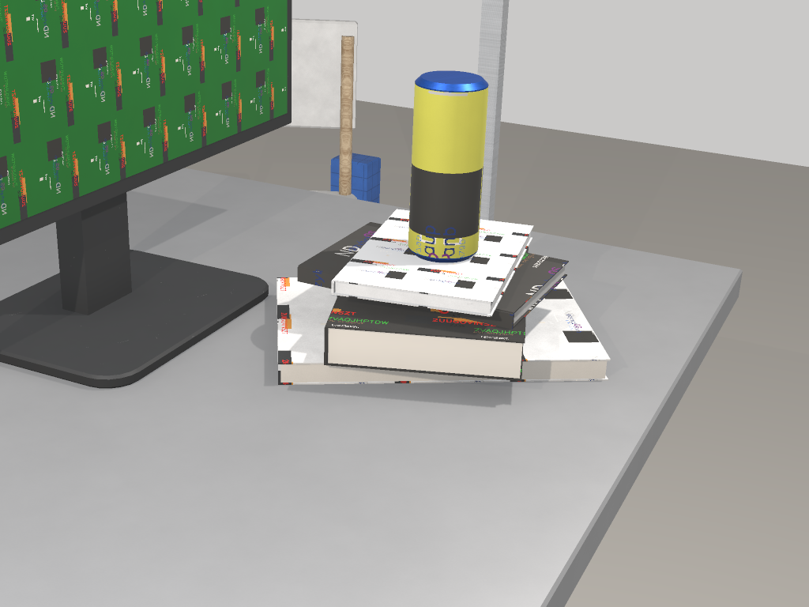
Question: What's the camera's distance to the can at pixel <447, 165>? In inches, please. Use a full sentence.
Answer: The depth of the can at pixel <447, 165> is 33.9 inches.

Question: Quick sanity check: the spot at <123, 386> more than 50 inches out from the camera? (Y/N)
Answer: N

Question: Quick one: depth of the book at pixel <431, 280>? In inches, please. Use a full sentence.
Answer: The distance from the camera to the book at pixel <431, 280> comes out to 33.8 inches.

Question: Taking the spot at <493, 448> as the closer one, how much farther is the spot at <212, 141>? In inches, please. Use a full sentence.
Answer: Compared with the spot at <493, 448>, the spot at <212, 141> is farther from the lens by 9.5 inches.

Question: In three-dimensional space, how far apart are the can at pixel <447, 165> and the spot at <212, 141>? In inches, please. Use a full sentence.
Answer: A string stretched from the can at pixel <447, 165> to the spot at <212, 141> would measure 10.1 inches.

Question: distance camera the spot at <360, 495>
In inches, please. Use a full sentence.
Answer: The spot at <360, 495> appears at a camera distance of 28.5 inches.

